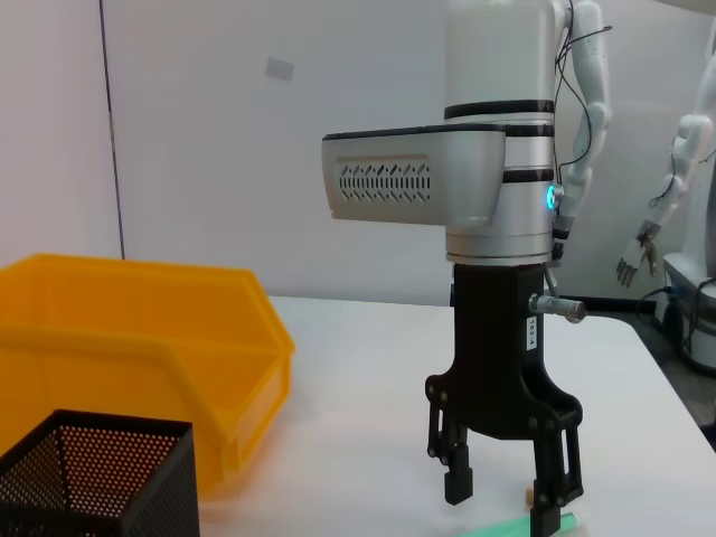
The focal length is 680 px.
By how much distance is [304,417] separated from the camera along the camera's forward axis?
0.546 meters

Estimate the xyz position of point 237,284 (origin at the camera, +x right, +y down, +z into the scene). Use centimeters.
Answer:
(-8.5, 1.0, 51.4)

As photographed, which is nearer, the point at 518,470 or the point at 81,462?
the point at 81,462

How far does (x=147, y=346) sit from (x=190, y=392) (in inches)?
1.45

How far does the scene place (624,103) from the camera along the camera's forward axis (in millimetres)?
2486

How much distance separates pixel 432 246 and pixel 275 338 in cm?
32.5

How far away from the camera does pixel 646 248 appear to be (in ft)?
7.911

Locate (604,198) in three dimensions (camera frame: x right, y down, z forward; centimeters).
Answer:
(96.9, -27.9, 262.1)

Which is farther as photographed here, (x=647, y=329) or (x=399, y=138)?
(x=647, y=329)

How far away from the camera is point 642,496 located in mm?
456

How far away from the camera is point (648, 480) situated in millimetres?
473

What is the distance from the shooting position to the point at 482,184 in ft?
1.029

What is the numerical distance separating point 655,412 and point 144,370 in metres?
0.407

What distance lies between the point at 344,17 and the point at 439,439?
48.1 centimetres

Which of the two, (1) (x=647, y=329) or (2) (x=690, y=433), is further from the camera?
(1) (x=647, y=329)

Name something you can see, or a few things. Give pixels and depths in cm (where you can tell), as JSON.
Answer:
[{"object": "pen holder", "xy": [96, 476], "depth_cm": 34.3}, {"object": "stick", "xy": [510, 528]}]

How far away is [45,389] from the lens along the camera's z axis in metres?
0.426

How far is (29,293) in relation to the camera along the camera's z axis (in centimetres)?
53.7
